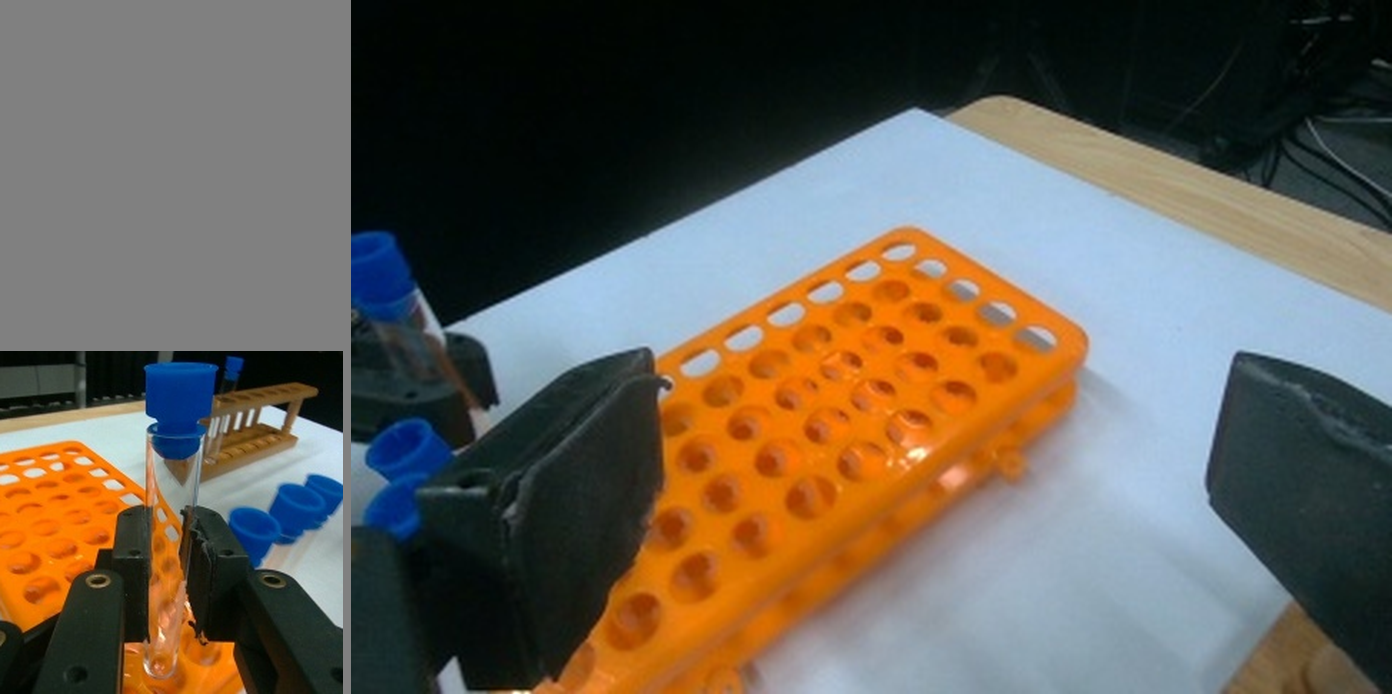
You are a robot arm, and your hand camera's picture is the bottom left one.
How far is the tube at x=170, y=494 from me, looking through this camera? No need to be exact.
7 centimeters
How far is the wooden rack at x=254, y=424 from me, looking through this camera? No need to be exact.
50 centimeters
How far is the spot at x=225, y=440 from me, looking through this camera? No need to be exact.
44 centimeters
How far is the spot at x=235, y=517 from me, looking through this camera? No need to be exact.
9 centimeters
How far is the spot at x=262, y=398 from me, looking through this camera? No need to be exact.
37 centimeters
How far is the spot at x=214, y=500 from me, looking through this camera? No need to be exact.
34 centimeters
